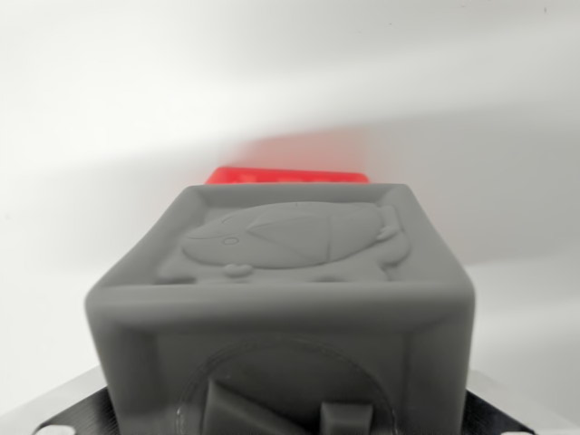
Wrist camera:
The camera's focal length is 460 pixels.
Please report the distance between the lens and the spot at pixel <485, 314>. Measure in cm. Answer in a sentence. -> The spot at pixel <485, 314> appears at a camera distance of 18 cm.
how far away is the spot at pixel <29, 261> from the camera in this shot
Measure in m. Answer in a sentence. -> From where the picture was taken, the spot at pixel <29, 261> is about 0.17 m away.
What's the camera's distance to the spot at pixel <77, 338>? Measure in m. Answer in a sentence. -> The spot at pixel <77, 338> appears at a camera distance of 0.18 m.
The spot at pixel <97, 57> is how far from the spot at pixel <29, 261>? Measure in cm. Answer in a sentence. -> The 3D distance between the spot at pixel <29, 261> and the spot at pixel <97, 57> comes to 8 cm.
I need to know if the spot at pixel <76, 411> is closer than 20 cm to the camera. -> Yep.
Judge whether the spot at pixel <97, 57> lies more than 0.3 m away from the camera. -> Nope.
